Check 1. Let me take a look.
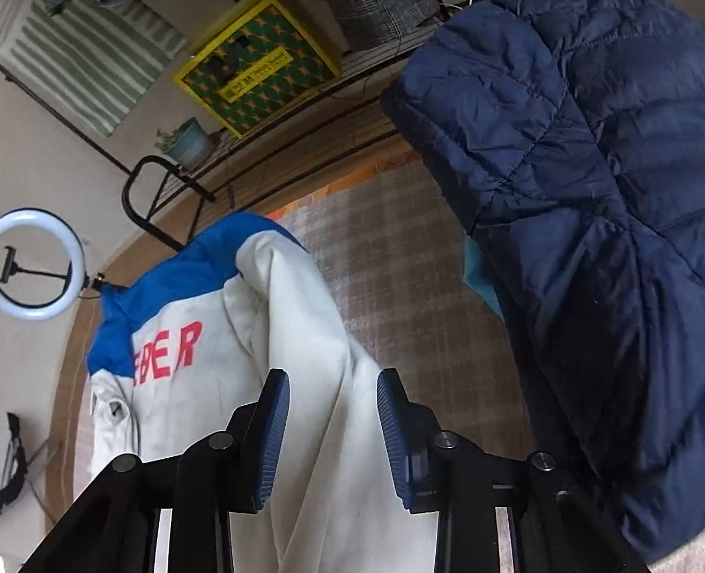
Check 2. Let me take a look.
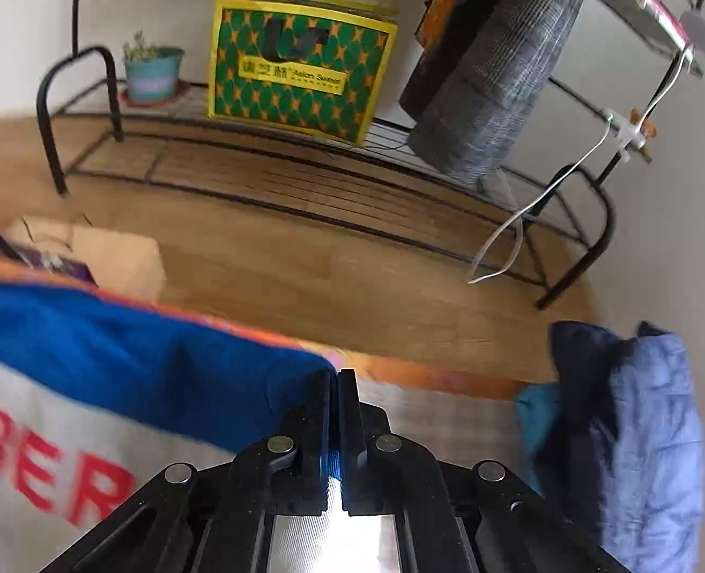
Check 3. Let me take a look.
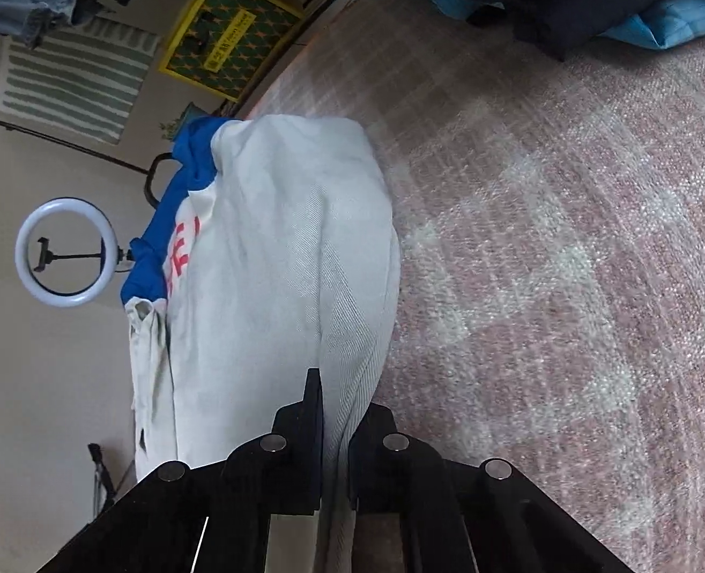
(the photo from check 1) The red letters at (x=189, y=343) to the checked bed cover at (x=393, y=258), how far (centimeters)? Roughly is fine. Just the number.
19
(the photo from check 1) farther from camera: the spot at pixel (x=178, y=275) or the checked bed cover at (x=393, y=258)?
spot at pixel (x=178, y=275)
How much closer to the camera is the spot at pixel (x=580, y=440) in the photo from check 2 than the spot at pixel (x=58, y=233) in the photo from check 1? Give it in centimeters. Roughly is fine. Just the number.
27
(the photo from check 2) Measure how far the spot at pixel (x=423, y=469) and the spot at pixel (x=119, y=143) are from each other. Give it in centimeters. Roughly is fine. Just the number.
118
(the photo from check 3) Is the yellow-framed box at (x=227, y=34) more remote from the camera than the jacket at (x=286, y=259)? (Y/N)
Y
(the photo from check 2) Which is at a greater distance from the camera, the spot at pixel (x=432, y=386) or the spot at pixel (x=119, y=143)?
spot at pixel (x=119, y=143)
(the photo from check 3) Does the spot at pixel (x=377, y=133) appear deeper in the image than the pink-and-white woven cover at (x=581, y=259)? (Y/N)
Y
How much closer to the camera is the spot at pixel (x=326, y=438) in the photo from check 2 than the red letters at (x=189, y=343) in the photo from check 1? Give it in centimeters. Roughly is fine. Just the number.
19
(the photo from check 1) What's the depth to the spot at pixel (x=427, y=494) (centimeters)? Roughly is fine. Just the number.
6
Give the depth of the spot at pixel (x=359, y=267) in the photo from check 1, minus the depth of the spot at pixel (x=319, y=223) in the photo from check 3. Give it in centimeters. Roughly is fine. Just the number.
9
